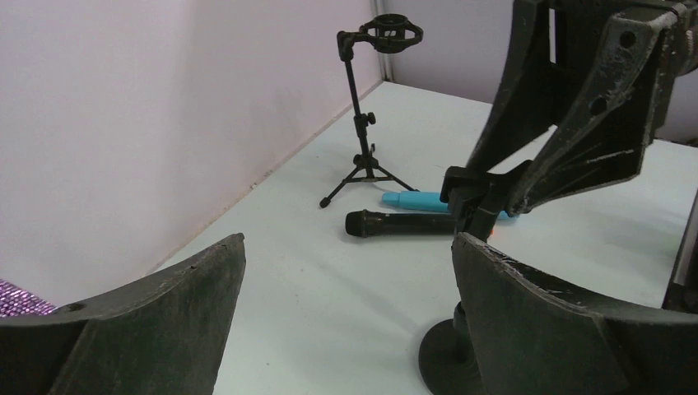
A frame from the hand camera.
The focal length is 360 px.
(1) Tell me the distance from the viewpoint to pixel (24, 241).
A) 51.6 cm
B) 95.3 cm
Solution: A
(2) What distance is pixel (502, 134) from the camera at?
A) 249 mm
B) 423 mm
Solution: A
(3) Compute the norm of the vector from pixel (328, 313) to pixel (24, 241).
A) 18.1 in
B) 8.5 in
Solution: A
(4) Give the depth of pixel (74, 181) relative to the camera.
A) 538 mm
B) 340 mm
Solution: A
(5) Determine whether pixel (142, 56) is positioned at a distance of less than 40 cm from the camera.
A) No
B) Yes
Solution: A
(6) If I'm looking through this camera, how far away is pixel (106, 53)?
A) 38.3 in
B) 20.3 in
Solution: B
